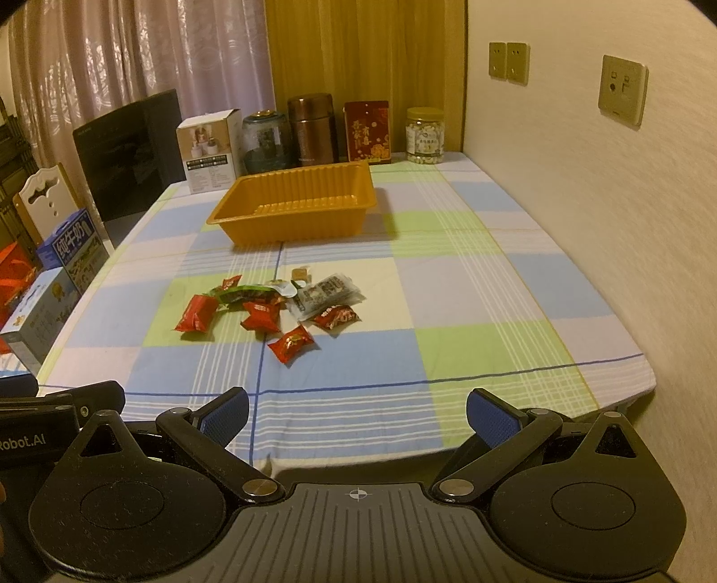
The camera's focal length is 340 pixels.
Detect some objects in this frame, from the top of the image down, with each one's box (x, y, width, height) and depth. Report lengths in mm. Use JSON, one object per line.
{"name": "black monitor", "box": [73, 90, 113, 132], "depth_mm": 790}
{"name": "brown metal canister", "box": [288, 93, 50, 73], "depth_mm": 683}
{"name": "dark red box", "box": [343, 101, 48, 63], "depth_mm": 708}
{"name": "glass jar", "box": [406, 107, 39, 57], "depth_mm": 717}
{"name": "white cardboard box", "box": [177, 109, 65, 84], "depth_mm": 662}
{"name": "glass jar", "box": [242, 110, 53, 64], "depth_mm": 703}
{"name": "orange plastic basket", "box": [207, 161, 169, 85], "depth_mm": 642}
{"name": "clear plastic snack packet", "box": [287, 273, 73, 48], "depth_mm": 392}
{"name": "green snack packet", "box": [212, 285, 69, 19], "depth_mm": 403}
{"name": "red snack packet", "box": [174, 295, 45, 37], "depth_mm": 380}
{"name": "red snack packet", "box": [241, 302, 40, 31], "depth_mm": 373}
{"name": "red snack packet", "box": [312, 305, 46, 26], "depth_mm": 381}
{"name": "red snack packet", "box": [268, 324, 46, 40], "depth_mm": 348}

